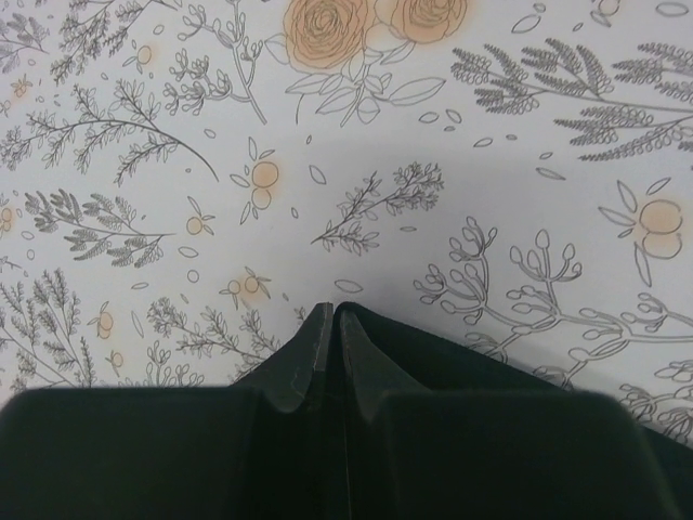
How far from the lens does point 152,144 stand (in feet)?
0.662

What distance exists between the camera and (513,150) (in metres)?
0.140

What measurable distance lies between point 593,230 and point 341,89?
102 mm

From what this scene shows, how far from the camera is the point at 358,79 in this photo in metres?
0.161

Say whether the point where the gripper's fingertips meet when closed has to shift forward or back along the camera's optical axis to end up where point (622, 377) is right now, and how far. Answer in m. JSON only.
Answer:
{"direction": "back", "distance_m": 0.021}

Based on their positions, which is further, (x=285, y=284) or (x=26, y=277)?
(x=26, y=277)

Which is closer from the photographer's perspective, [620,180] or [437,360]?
[620,180]

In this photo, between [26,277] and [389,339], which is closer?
[389,339]

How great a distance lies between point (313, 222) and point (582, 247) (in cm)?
9.4

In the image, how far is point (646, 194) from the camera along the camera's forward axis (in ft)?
0.413

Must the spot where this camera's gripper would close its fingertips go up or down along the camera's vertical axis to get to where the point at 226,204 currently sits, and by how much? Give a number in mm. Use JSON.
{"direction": "up", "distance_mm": 44}

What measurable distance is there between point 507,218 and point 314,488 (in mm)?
108

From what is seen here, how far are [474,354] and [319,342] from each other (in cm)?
6.6

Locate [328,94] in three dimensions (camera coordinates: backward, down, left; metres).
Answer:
(-0.166, -0.066, 0.004)

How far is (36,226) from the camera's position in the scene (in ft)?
0.772

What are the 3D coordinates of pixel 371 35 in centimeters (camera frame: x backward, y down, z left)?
(-15.9, -8.6, -1.3)

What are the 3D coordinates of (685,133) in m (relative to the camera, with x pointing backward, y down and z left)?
(-0.122, -0.038, -0.101)

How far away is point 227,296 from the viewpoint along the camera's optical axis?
184 millimetres

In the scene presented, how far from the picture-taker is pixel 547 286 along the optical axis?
0.447ft

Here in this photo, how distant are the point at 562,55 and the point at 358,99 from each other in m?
0.069

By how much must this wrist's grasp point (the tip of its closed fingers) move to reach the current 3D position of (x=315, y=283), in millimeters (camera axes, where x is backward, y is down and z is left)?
(-19, -10, 7)

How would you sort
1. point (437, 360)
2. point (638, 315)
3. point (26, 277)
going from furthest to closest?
point (26, 277)
point (437, 360)
point (638, 315)

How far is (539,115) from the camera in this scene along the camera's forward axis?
0.450 feet

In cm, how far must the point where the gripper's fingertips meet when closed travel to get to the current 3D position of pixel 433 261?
4.0

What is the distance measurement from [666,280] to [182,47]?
211mm

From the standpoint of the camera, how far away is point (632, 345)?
12.7 cm

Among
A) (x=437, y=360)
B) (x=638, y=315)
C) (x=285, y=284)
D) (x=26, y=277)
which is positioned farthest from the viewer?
(x=26, y=277)
